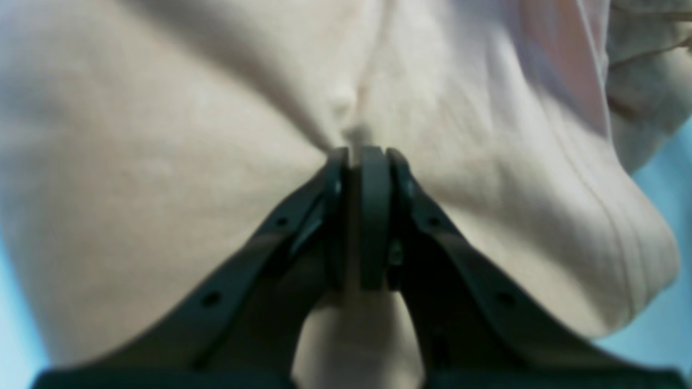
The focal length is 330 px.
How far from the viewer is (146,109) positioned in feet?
0.375

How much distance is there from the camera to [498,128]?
0.127 m

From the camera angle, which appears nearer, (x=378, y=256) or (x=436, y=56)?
(x=378, y=256)

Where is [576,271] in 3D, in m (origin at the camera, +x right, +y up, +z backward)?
(0.090, -0.030, -0.125)

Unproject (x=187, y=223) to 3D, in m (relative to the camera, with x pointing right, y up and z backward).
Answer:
(-0.052, -0.009, -0.111)

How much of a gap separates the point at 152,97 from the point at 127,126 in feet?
0.042

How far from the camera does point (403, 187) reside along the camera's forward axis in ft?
0.304

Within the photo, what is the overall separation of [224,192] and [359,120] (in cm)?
5.4

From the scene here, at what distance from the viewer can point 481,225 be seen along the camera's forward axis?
125 mm

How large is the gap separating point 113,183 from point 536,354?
0.399 ft

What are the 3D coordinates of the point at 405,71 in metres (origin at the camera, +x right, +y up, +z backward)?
(0.024, 0.049, -0.130)

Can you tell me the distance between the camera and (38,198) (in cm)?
10.5

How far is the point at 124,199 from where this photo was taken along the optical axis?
0.109 metres

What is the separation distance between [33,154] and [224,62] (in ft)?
0.212

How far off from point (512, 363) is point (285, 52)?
0.116 meters

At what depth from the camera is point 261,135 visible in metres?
0.120

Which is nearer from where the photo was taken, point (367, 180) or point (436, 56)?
point (367, 180)

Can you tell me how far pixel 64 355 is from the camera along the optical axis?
10.2 cm

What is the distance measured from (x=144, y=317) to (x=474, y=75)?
145 millimetres

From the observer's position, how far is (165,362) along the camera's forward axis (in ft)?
0.164
